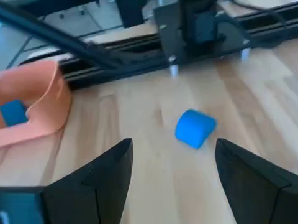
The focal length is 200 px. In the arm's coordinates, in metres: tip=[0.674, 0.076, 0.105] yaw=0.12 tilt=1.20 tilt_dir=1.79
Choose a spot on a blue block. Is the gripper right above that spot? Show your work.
Blue block: pixel (194, 129)
Going straight down, the gripper lands at: (193, 214)
Offset right in the image: about 0.014 m
Offset up in the image: about 0.076 m
Image right, in the arm's axes = (cos(yaw), sin(yaw)) = (cos(0.12), sin(0.12)) = (0.993, 0.120)
Image up, in the arm's axes = (-sin(yaw), cos(yaw)) = (-0.120, 0.993)
Move = offset right * image right + offset up * image up = 0.014 * (0.993, 0.120) + 0.076 * (-0.120, 0.993) = (0.005, 0.077) m
New position = tip + move = (0.674, 0.076) + (0.005, 0.077) = (0.679, 0.153) m
Distance to move = sqrt(0.005^2 + 0.077^2) = 0.077 m
Lined up (within 0.02 m)? 0.077 >= 0.02, so no
